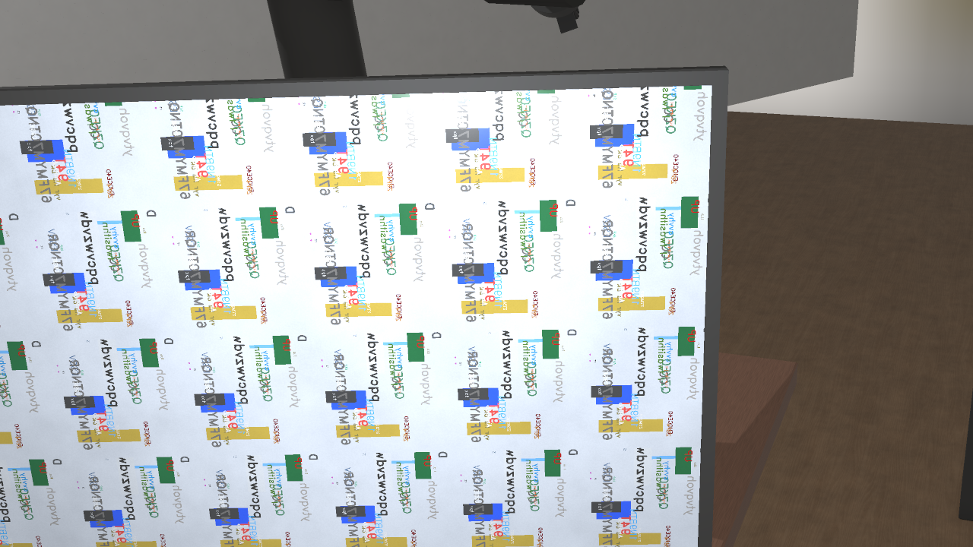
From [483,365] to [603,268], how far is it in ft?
0.309

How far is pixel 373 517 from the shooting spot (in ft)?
2.559

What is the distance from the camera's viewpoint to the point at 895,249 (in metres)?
3.907

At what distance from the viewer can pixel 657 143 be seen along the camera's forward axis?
2.263ft

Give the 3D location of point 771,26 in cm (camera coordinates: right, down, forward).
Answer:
(134.5, -116.2, 583.0)

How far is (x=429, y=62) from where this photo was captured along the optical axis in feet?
15.470

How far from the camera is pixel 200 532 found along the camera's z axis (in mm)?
787

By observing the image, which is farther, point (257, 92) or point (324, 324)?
point (324, 324)

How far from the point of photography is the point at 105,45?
394.7cm

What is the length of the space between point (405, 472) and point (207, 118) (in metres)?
0.247

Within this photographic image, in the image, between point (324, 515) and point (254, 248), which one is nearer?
point (254, 248)

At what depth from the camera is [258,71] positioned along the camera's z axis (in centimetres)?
429.3

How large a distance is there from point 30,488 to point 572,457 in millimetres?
341

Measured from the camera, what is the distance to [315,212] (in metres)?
0.709

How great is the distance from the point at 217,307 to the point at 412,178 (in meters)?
0.141

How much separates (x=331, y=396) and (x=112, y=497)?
0.159 m

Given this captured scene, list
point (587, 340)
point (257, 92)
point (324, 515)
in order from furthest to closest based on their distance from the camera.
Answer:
point (324, 515), point (587, 340), point (257, 92)

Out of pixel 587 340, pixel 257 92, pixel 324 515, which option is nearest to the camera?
pixel 257 92

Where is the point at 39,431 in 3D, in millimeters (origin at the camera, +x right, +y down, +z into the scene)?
(-276, 98, 764)

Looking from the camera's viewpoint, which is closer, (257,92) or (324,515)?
(257,92)

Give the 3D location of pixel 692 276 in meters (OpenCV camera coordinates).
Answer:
(0.119, 0.002, 0.717)

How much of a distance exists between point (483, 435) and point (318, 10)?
22.25 inches

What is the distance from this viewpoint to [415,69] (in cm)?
468.4
